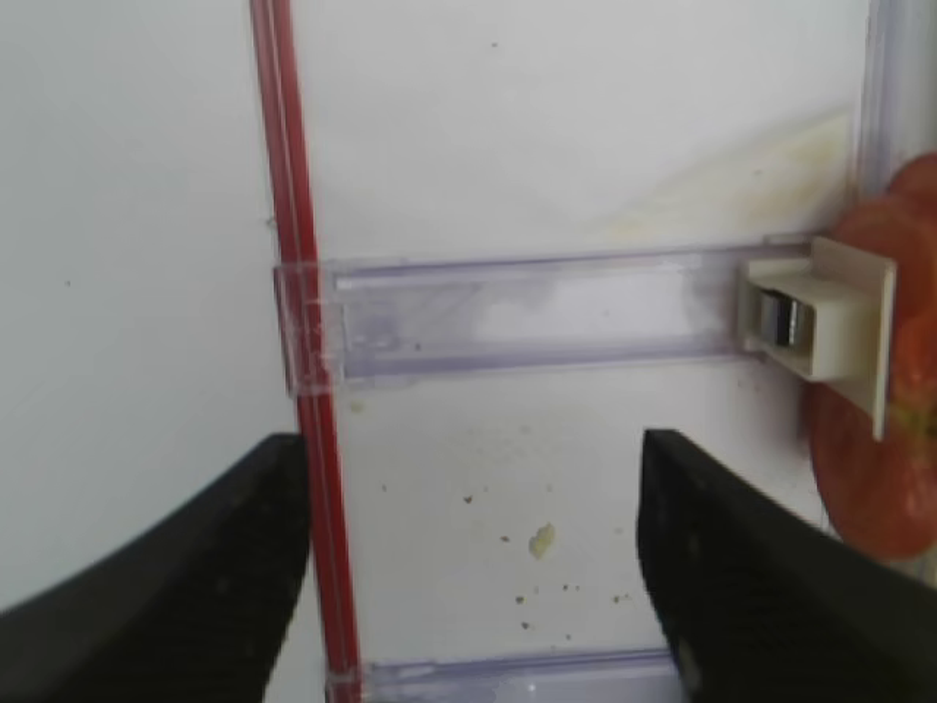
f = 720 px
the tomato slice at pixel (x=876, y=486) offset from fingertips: right: 0.102 m; down: 0.036 m; forward: 0.051 m
